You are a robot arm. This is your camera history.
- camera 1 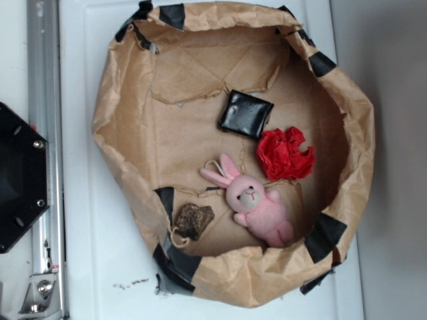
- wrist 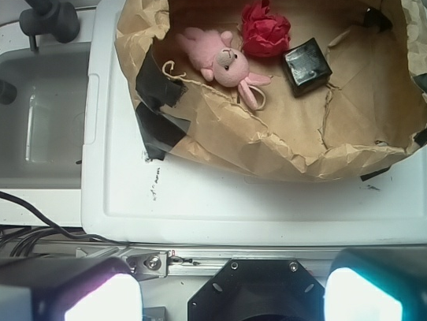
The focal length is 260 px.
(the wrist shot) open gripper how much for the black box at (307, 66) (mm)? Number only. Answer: 44
